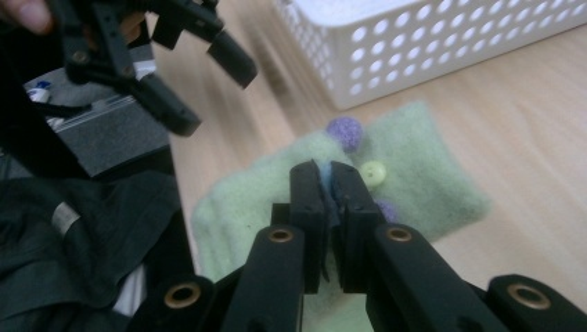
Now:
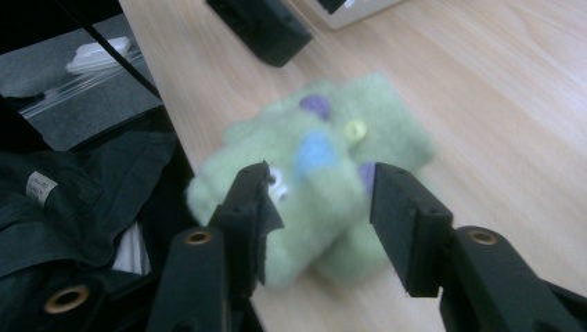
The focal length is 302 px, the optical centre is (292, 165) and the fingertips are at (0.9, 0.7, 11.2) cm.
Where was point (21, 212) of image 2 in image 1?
[41, 248]
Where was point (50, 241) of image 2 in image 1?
[60, 282]
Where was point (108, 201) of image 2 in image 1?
[120, 239]
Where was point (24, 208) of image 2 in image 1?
[45, 243]
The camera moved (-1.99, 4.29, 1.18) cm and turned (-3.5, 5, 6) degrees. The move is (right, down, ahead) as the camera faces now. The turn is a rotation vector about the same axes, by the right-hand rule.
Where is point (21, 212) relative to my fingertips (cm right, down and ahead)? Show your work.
In image 1: (41, 248)
Lens distortion: small
Corrected for the turn = (41, 248) rotated by (3.5, -5, -6) degrees = (8, 263)
Shift in y = 263 - 212 = 51 px
Pixels from centre = 263 - 165 = 98 px
Depth = (focal length * move down - pixels from centre * move ahead) / shift = (302 * 4.29 - 98 * 1.18) / 51 = (1295.58 - 115.64) / 51 = 1179.94 / 51 = 23.1 cm
Right of the camera: about -21.0 cm
Down from the camera: about 3.6 cm
From the fingertips = (right, down, depth) - fingertips = (-21.0, 3.6, 23.1) - (0.9, 0.7, 11.2) = (-21.9, 2.9, 11.9) cm
Between the fingers? no
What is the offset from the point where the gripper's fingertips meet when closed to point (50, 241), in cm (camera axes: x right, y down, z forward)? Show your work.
In image 1: (60, 282)
Lens distortion: small
Corrected for the turn = (60, 282) rotated by (3.5, -5, -6) degrees = (35, 295)
Shift in y = 295 - 241 = 54 px
Pixels from centre = 295 - 165 = 130 px
Depth = (focal length * move down - pixels from centre * move ahead) / shift = (302 * 4.29 - 130 * 1.18) / 54 = (1295.58 - 153.4) / 54 = 1142.18 / 54 = 21.2 cm
Right of the camera: about -17.2 cm
Down from the camera: about 5.4 cm
From the fingertips = (right, down, depth) - fingertips = (-17.2, 5.4, 21.2) - (0.9, 0.7, 11.2) = (-18.1, 4.7, 10.0) cm
Between the fingers? no
